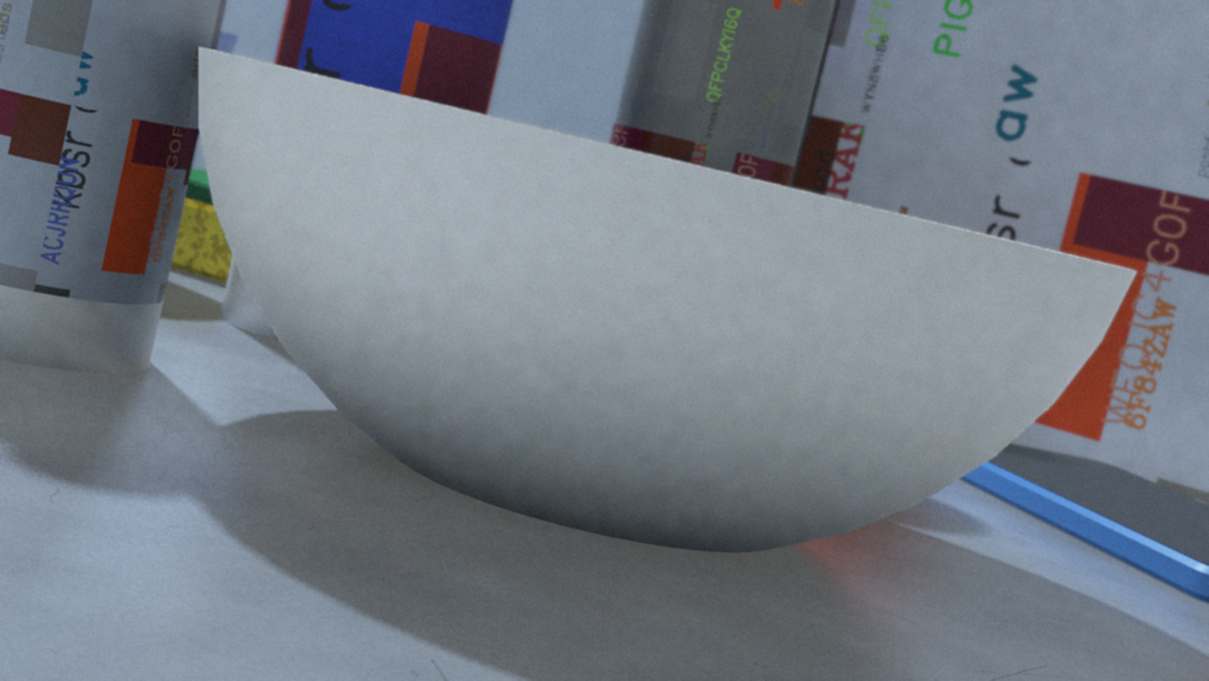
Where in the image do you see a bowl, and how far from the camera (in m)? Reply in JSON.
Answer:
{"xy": [629, 316], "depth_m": 0.287}

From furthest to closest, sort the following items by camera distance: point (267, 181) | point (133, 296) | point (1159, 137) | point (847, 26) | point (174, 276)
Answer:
point (847, 26)
point (1159, 137)
point (174, 276)
point (133, 296)
point (267, 181)

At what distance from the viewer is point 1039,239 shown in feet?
2.107

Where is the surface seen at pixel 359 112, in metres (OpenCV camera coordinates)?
(-0.040, -0.037, 0.293)

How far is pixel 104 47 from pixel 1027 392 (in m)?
0.192

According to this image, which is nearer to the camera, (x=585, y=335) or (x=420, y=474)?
(x=585, y=335)

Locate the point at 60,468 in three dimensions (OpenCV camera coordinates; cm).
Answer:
(-8.8, 2.1, 29.2)

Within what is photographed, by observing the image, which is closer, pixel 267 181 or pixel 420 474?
pixel 267 181

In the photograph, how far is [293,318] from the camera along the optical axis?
328mm

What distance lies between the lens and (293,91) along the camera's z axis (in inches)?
11.93

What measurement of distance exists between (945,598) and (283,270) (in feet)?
0.469

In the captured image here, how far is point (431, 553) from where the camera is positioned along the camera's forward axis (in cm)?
29.4

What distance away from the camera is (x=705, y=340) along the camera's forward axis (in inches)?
11.35

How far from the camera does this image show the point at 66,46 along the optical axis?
0.361 m

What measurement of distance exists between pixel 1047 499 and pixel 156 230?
0.244 meters

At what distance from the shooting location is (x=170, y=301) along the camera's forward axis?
0.506 m

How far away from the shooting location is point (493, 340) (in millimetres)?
296

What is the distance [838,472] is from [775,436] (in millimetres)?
18
